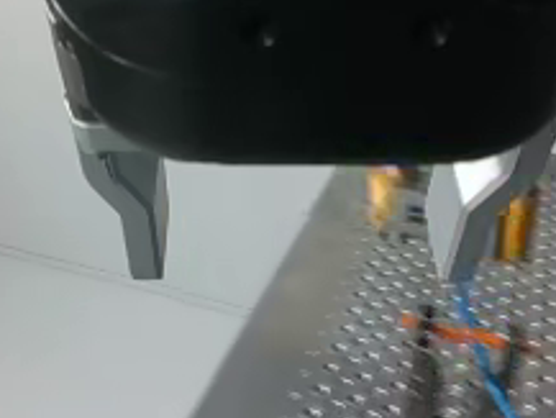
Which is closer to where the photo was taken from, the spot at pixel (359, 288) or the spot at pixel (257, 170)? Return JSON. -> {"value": "spot at pixel (359, 288)"}
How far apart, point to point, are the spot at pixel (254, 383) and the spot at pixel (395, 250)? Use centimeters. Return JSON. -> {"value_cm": 18.1}
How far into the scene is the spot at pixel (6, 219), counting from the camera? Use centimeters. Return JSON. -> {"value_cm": 167.1}
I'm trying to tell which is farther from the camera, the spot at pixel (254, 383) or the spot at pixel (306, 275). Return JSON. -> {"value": "spot at pixel (306, 275)"}
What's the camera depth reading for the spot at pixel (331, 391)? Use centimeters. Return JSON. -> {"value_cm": 45.4}
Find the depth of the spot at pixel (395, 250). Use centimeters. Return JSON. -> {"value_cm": 58.7}
